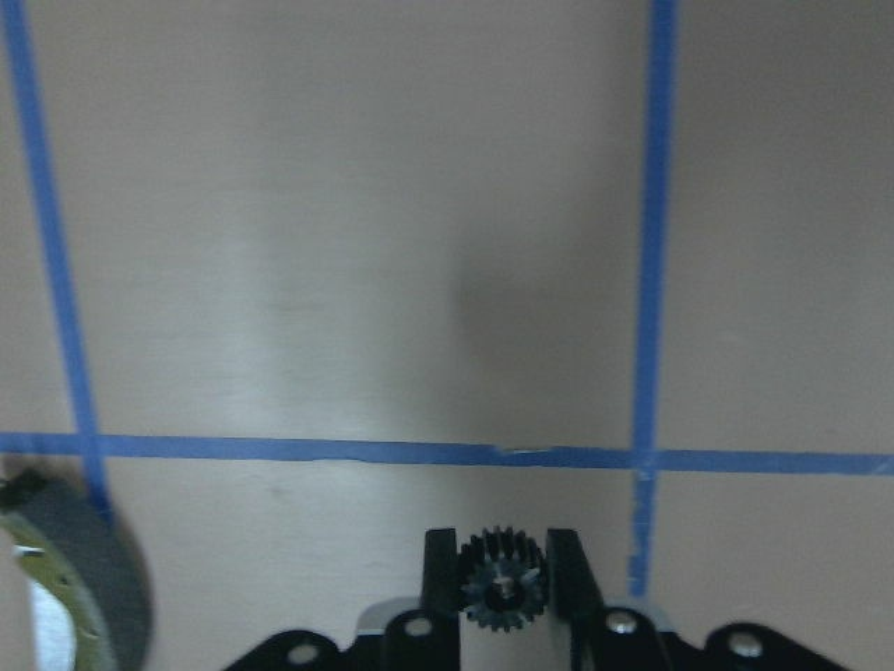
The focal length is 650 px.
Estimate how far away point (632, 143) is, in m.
0.247
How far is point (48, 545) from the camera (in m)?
0.272
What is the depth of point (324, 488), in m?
0.282
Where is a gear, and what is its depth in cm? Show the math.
Position in the image: (500, 562)
Endpoints: (462, 582), (543, 575)
Size in the image = √((543 − 462)² + (582 − 575)²) = 81 px
Physical size ≈ 1.7 cm
Distance = focal length × physical size / size in the image = 650 × 1.7 / 81 = 13.6 cm
